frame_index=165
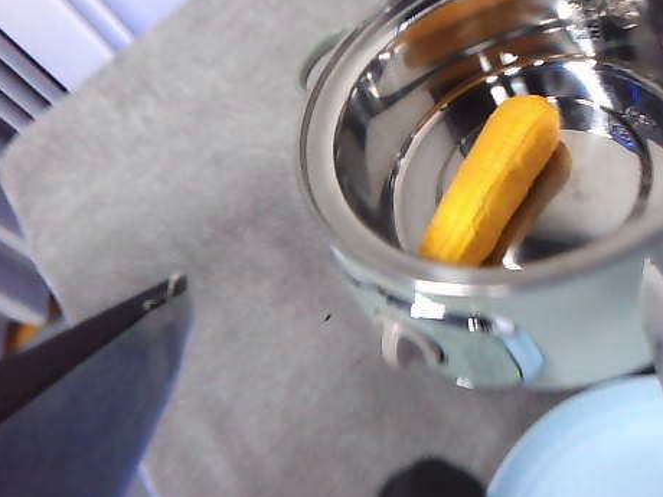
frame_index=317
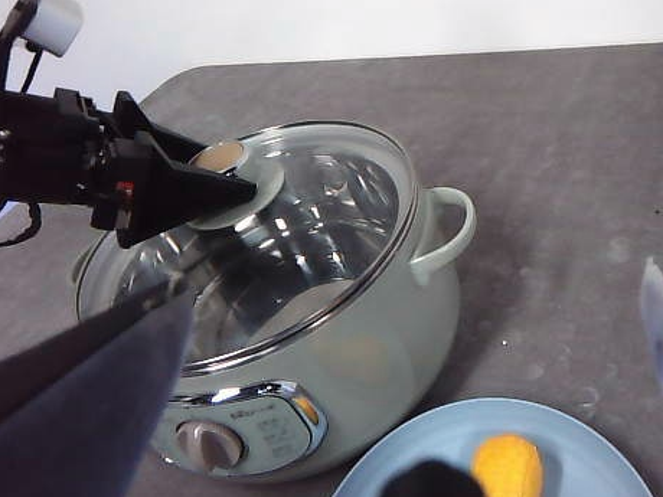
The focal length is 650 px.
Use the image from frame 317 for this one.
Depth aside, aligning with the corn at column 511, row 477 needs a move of 0.05 metres to the right and 0.22 metres down.
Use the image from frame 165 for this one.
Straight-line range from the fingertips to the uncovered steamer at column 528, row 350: 0.18 metres.
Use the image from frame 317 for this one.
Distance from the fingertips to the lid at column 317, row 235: 0.41 metres.
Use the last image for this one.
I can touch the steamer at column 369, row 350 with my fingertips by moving 0.03 metres to the left, 0.17 metres down and 0.21 metres forward.
